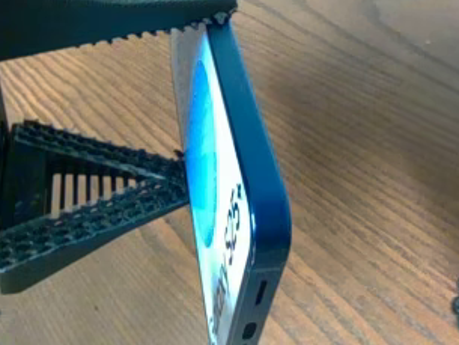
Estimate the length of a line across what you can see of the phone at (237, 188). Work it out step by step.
Actual size ≈ 7.5 cm
Edges: (215, 26), (258, 341)
Size in pixels = sqrt((258 - 215)^2 + (341 - 26)^2) = 318 px
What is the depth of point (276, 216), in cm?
8.6
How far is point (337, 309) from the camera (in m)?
0.261
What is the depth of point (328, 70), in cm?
35.4
